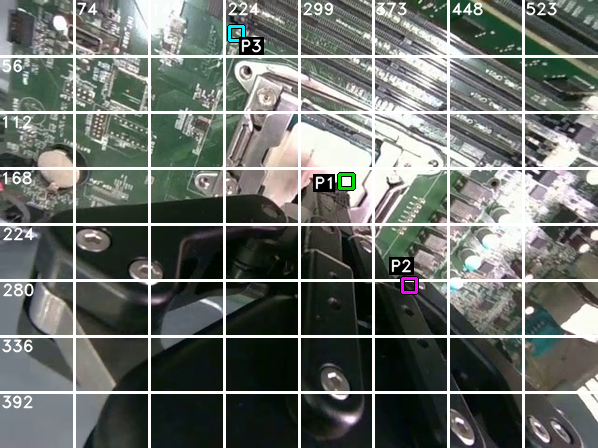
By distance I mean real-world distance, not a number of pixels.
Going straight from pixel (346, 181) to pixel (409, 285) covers 69 mm.
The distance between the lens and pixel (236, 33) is 151 mm.
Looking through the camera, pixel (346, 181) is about 171 mm away.
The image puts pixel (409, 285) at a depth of 115 mm.
